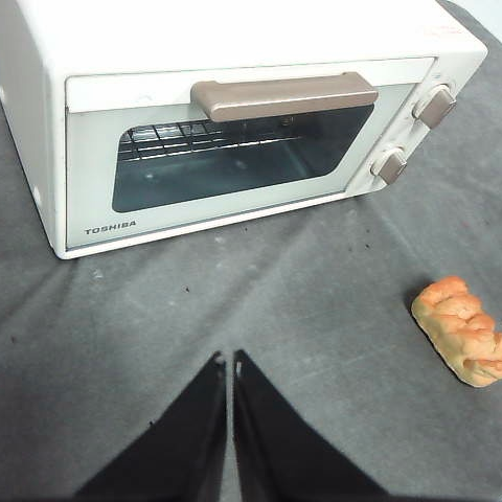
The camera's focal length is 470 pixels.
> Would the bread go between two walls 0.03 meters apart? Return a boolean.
false
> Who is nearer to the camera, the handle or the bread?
the handle
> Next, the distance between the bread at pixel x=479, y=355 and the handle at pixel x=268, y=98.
0.294 meters
